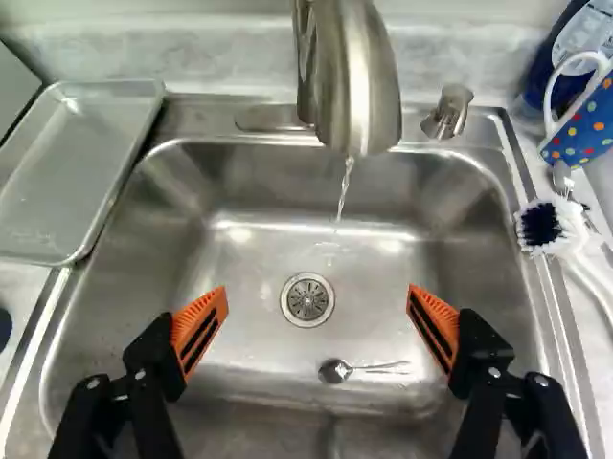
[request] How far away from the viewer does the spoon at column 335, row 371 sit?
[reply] Roughly 42.7 cm from the viewpoint.
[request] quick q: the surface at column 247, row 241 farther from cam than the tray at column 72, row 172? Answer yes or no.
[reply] Yes
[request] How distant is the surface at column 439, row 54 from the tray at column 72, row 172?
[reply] roughly 58.5 cm
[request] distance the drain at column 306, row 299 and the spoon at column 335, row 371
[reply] It's about 14.3 cm.
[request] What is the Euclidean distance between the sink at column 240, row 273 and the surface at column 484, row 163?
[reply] About 47.6 cm.
